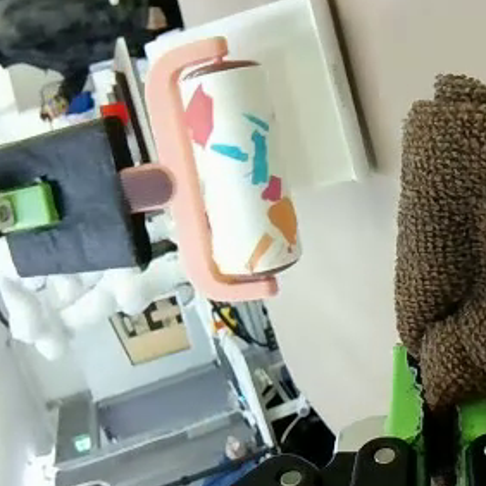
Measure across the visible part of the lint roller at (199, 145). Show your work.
Physical size ~ 12.7 cm
Opposite edges: (183, 48), (227, 301)
Apparent size = sqrt((227 - 183)**2 + (301 - 48)**2) = 257 px
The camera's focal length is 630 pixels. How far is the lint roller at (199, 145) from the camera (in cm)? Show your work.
Distance = focal length * physical size / apparent size = 630 * 12.7 / 257 = 31.1 cm
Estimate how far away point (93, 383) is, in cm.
543.7
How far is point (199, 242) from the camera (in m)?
0.308
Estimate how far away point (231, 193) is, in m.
0.290
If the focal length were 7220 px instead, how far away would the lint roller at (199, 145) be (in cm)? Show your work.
Distance = focal length * physical size / apparent size = 7220 * 12.7 / 257 = 356.8 cm
